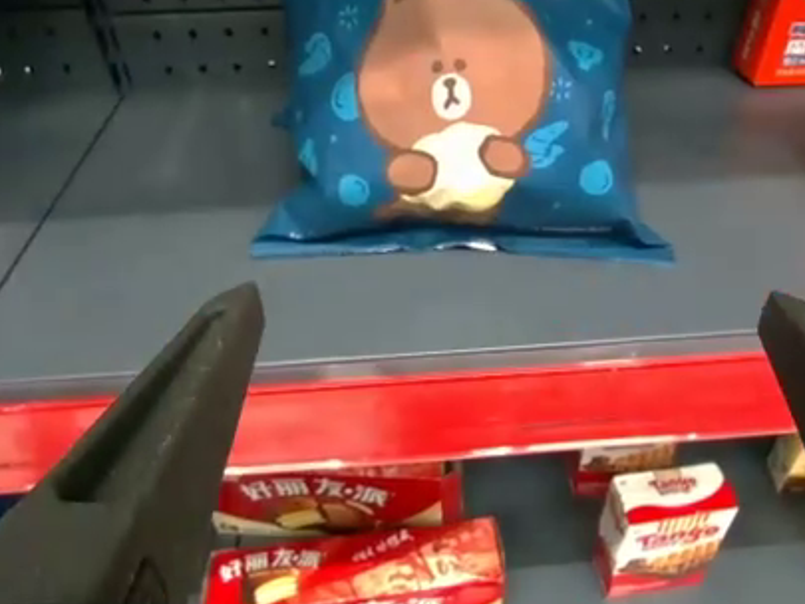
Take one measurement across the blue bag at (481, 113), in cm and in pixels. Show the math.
Actual size ≈ 17.8 cm
Edge pixels: (285, 111), (623, 116)
Apparent size = √((623 − 285)² + (116 − 111)²) = 338 px
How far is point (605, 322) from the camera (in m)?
0.304
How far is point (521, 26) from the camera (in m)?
0.308
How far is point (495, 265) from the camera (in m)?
0.336
